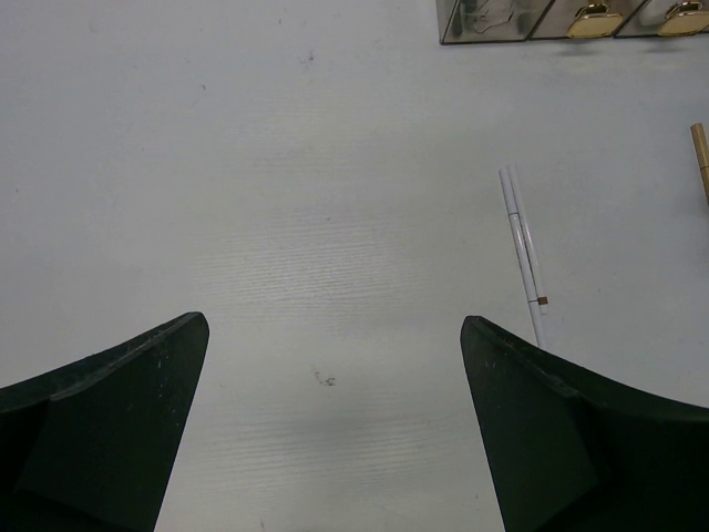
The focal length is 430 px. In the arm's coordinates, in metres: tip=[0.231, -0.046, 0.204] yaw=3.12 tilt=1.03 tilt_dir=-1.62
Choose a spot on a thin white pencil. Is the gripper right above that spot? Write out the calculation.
Thin white pencil: pixel (513, 169)
Spot straight below the gripper: (332, 331)
Gap right in the image ≈ 0.152 m
Gap up in the image ≈ 0.135 m
Image right, in the arm's axes = (cos(yaw), sin(yaw)) = (cos(3.12), sin(3.12)) = (-1.000, 0.022)
Image up, in the arm's axes = (-sin(yaw), cos(yaw)) = (-0.022, -1.000)
Move = gap right × image right + gap up × image up = 0.152 × (-1.000, 0.022) + 0.135 × (-0.022, -1.000) = (-0.155, -0.132) m
New position = tip + move = (0.231, -0.046) + (-0.155, -0.132) = (0.076, -0.178) m
Length of the move = √((-0.155)² + (-0.132)²) = 0.204 m
Lined up (within 0.02 m)? 0.204 ≥ 0.02, so no
